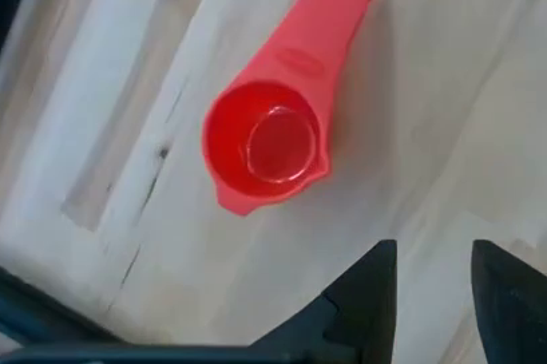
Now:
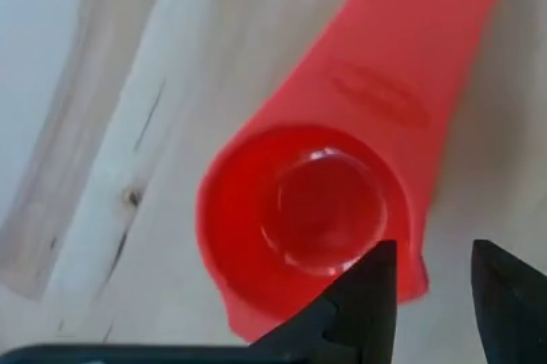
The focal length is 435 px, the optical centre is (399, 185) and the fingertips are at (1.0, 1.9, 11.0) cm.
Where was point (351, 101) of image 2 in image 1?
[288, 69]
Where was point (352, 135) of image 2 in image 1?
[291, 88]
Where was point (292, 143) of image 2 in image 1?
[259, 102]
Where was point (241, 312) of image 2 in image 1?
[227, 193]
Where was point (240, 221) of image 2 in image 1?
[228, 147]
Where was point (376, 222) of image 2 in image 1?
[308, 153]
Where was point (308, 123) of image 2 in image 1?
[269, 80]
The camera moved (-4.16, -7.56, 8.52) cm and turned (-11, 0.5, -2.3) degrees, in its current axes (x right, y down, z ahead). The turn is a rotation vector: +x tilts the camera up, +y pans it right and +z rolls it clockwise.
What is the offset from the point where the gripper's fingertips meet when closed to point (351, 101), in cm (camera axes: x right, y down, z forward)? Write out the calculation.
Match in image 1: (288, 69)
Lens distortion: small
Without the rotation = (288, 69) rotated by (11, -0.5, 2.3) degrees = (282, -32)
Disparity in y = -32 - 101 = -133 px
Pixels from centre = -32 - 185 = -217 px
Depth = (focal length * move down - pixels from centre * move ahead) / disparity = (435 * (-7.56) - (-217) * 8.52) / (-133) = (-3288.6 - (-1848.84)) / (-133) = -1439.76 / (-133) = 10.8 cm
Right of the camera = (x - centre x) * depth / focal length = (351 - 399) * 10.8 / 435 = -1.2 cm
Down from the camera = (y - centre y) * depth / focal length = (101 - 185) * 10.8 / 435 = -2.1 cm
From the fingertips = (right, down, depth) - fingertips = (-1.2, -2.1, 10.8) - (1.0, 1.9, 11.0) = (-2.2, -4.0, -0.2) cm
Between the fingers? no
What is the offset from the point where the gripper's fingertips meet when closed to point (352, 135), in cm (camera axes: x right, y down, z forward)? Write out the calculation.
Match in image 1: (291, 88)
Lens distortion: small
Without the rotation = (291, 88) rotated by (11, -0.5, 2.3) degrees = (286, -10)
Disparity in y = -10 - 135 = -145 px
Pixels from centre = -10 - 185 = -195 px
Depth = (focal length * move down - pixels from centre * move ahead) / disparity = (435 * (-7.56) - (-195) * 8.52) / (-145) = (-3288.6 - (-1661.4)) / (-145) = -1627.2 / (-145) = 11.2 cm
Right of the camera = (x - centre x) * depth / focal length = (352 - 399) * 11.2 / 435 = -1.2 cm
Down from the camera = (y - centre y) * depth / focal length = (135 - 185) * 11.2 / 435 = -1.3 cm
From the fingertips = (right, down, depth) - fingertips = (-1.2, -1.3, 11.2) - (1.0, 1.9, 11.0) = (-2.2, -3.2, 0.2) cm
Between the fingers? no
